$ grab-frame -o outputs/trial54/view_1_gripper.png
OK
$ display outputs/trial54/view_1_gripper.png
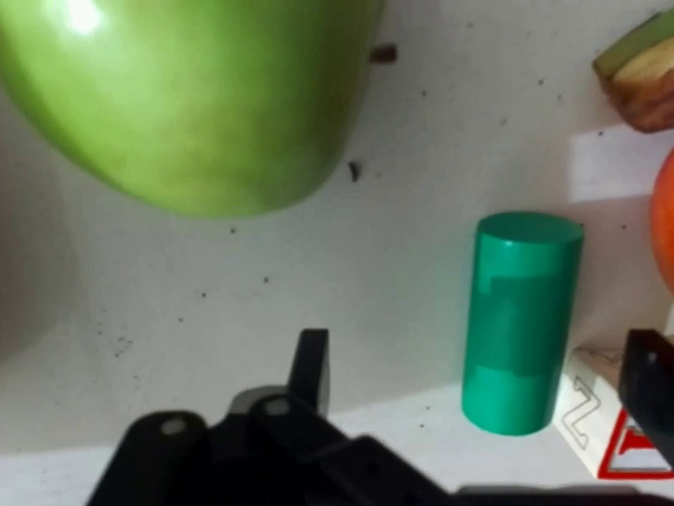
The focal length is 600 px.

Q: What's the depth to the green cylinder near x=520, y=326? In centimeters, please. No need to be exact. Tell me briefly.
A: Around 17 cm.
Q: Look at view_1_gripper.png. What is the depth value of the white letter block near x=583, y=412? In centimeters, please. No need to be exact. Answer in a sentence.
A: The white letter block near x=583, y=412 sits about 19 cm away.
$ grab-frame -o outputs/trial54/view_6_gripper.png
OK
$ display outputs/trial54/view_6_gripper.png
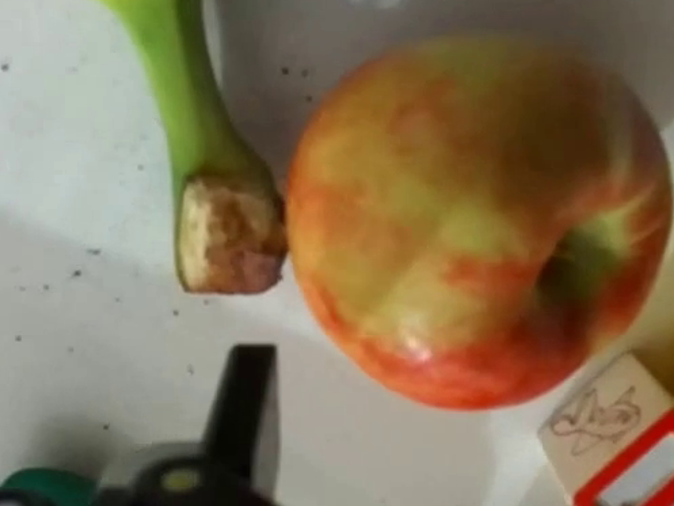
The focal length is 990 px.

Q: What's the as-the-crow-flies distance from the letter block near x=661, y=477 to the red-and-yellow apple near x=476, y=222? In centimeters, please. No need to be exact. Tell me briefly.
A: Somewhere around 9 cm.
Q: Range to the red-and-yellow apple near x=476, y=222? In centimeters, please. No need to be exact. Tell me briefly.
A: About 15 cm.
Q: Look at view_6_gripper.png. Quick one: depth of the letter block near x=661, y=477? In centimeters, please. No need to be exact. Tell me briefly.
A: Depth: 21 cm.
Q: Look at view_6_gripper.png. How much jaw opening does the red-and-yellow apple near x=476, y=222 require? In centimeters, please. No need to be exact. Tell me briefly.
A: Probably around 7 cm.
